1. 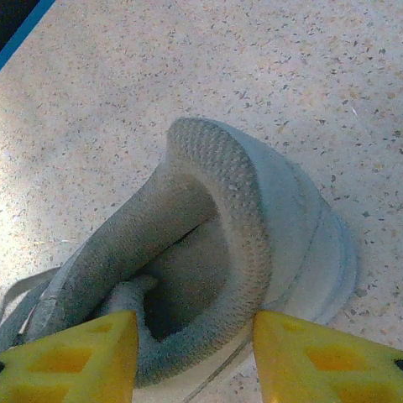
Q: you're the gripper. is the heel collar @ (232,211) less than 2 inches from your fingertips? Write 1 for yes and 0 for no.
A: 1
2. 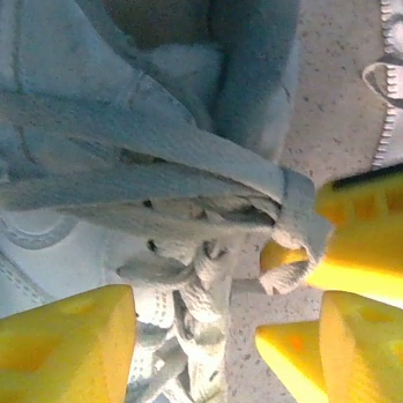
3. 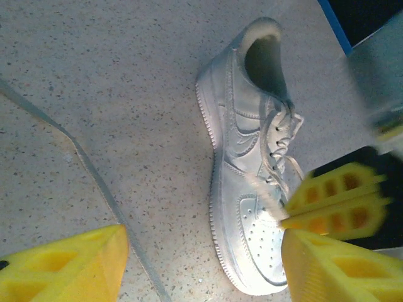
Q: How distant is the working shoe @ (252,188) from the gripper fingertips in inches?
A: 5.9
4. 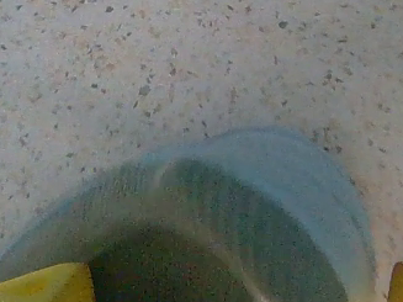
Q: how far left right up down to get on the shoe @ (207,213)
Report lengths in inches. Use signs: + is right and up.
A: [-0.2, +0.6]
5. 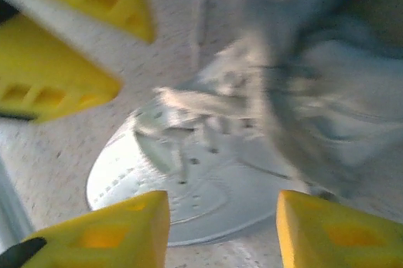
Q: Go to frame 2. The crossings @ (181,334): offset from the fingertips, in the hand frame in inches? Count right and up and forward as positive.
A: [-0.5, -1.1, +0.7]
